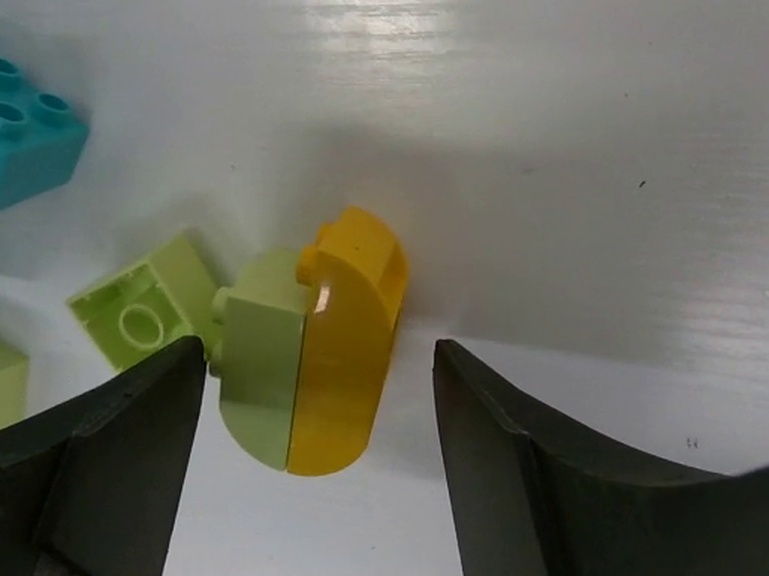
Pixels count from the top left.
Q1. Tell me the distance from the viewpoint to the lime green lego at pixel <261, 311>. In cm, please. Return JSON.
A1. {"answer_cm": 12.9}

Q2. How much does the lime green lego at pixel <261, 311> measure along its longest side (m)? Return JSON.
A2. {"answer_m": 0.049}

